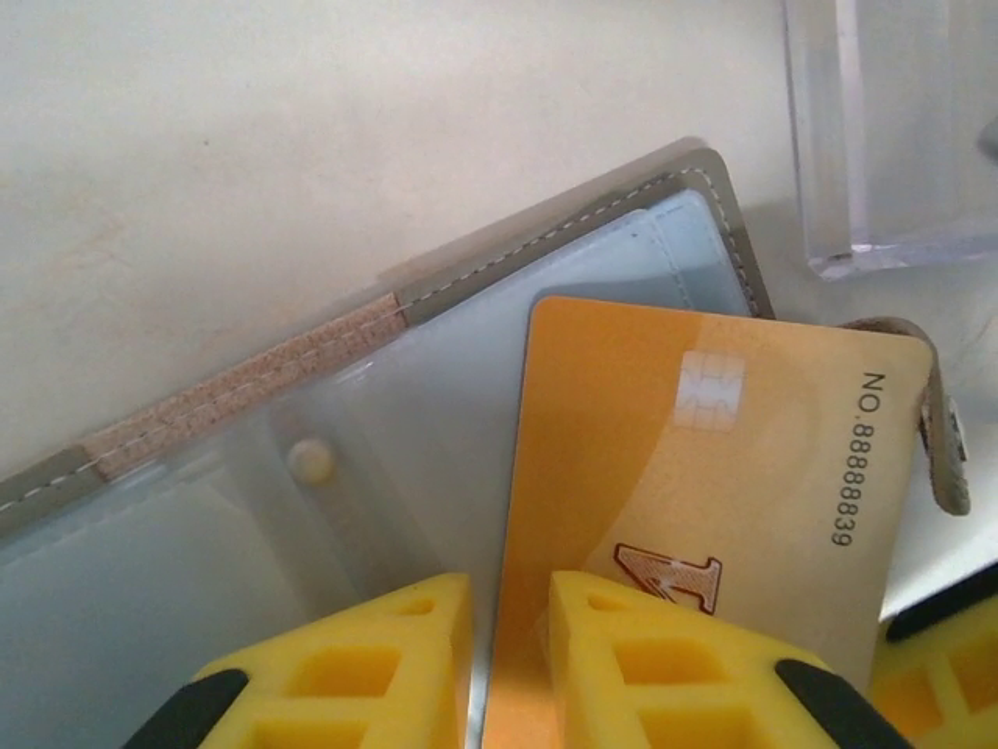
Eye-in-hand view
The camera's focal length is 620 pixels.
- If the photo were rotated 180 degrees, which side of the orange card seen at 686,470 would the small snap button seen at 314,459 be on, left or right?
- Right
- To grab the small snap button seen at 314,459 from the side while staying clear of the orange card seen at 686,470, approach from its right or left side, camera's view?
- Left
